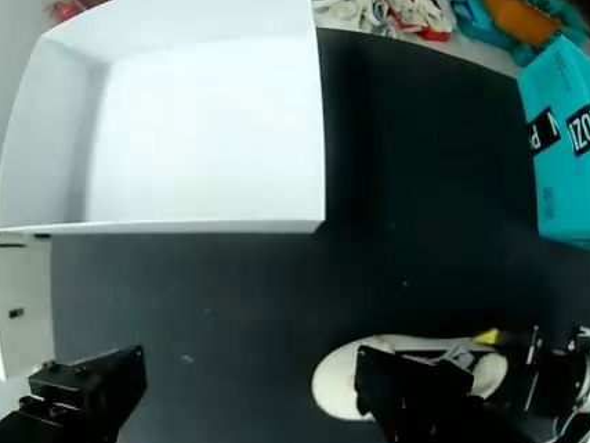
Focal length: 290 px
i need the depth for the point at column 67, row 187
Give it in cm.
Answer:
It's roughly 34.8 centimeters from the lens.
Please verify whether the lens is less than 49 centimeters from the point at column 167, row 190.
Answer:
yep
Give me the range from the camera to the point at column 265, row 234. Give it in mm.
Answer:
Roughly 347 millimeters from the viewpoint.
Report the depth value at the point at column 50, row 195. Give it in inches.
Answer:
Maybe 12.2 inches.
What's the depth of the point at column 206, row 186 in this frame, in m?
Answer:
Looks like 0.351 meters.
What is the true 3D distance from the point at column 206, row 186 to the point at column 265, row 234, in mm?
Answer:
About 96 millimeters apart.
